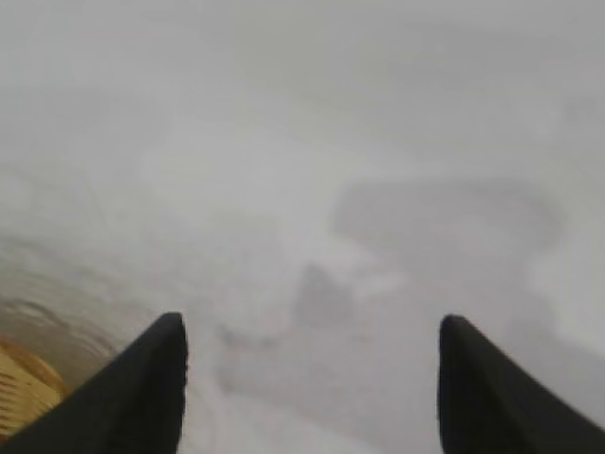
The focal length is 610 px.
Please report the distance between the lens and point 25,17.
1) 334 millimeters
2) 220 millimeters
1) 334 millimeters
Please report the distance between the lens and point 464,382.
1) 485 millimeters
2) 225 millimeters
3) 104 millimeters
3) 104 millimeters
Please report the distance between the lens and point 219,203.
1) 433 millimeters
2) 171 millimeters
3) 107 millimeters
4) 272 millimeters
4) 272 millimeters
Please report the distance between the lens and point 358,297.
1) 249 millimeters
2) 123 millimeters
1) 249 millimeters
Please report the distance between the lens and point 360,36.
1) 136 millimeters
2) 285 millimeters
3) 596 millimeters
2) 285 millimeters
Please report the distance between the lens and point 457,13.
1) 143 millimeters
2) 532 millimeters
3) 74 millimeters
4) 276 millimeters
4) 276 millimeters
